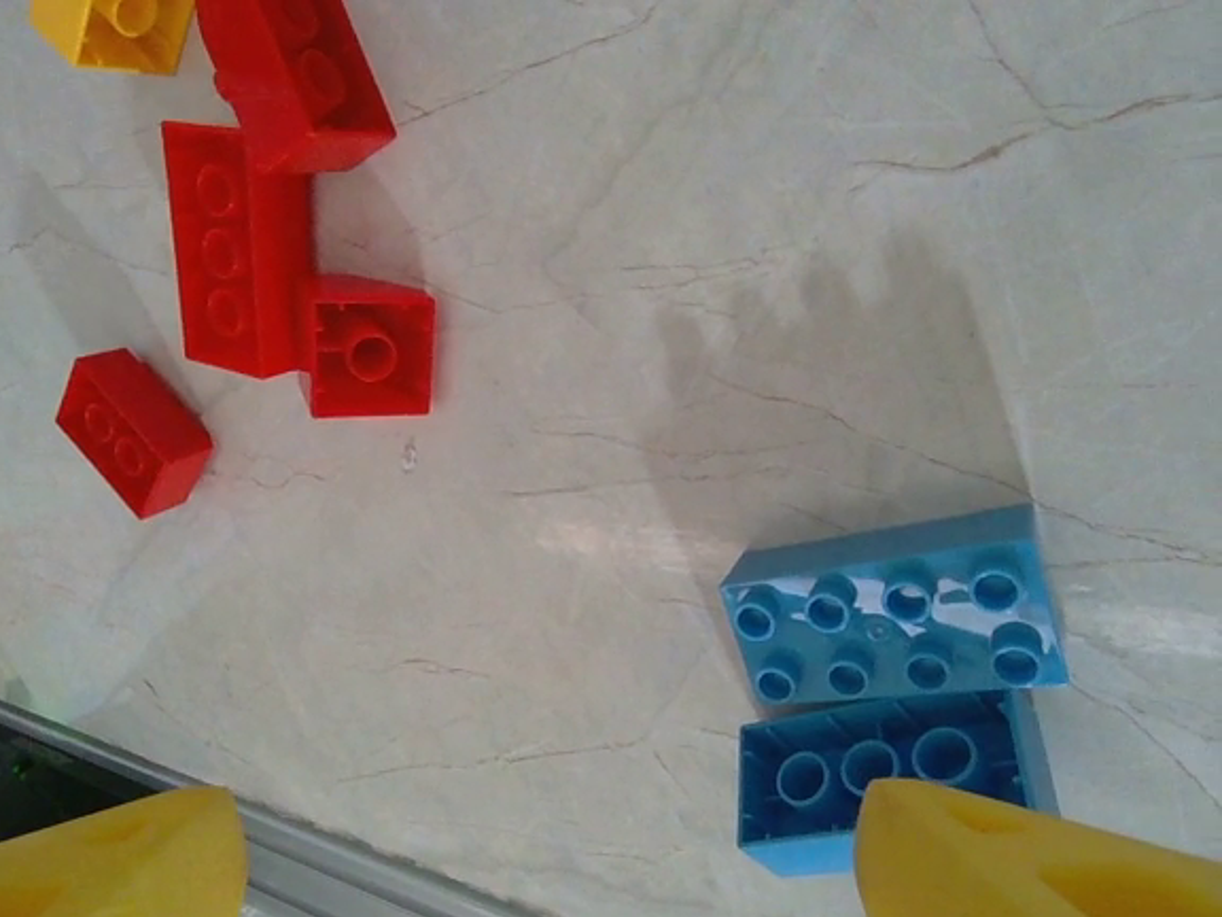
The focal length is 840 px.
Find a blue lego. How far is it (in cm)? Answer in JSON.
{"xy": [936, 606], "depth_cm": 16.6}
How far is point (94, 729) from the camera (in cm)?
40.2
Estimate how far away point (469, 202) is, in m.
0.206
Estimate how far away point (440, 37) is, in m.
0.195
